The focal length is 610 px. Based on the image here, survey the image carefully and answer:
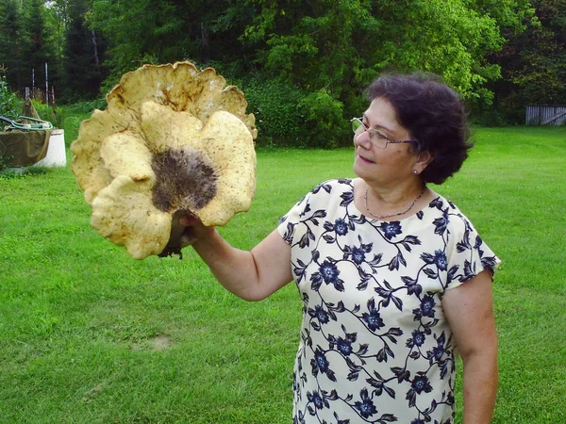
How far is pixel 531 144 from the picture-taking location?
19.1 meters

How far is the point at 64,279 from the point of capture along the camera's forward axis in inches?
192

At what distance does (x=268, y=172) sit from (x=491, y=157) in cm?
672

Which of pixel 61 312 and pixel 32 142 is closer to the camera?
pixel 61 312

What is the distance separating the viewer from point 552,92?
30.0 meters

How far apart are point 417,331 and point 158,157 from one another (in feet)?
2.71

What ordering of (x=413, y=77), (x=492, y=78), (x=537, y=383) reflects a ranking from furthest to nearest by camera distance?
(x=492, y=78) > (x=537, y=383) > (x=413, y=77)

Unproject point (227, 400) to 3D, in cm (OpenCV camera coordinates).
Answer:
(-30, 101, 327)

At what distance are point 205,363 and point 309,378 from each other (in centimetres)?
194

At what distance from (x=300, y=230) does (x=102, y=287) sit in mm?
3316

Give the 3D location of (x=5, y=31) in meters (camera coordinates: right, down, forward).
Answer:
(-19.38, -12.60, 42.47)

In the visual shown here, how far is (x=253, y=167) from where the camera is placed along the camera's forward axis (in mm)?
1414

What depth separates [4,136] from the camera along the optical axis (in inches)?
389

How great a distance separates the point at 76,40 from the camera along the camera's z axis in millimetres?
43219

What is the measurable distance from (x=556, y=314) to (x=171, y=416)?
284 cm

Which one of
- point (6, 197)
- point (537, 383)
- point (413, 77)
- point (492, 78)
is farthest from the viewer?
point (492, 78)

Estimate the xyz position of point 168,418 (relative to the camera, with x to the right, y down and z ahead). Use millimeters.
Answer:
(-588, 1063, 3125)

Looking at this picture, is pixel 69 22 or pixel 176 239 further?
pixel 69 22

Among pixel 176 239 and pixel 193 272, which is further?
pixel 193 272

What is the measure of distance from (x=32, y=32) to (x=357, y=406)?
44413 mm

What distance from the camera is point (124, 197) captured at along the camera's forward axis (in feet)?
4.32

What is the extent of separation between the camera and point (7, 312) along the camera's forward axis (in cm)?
426

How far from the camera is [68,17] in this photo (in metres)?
54.0
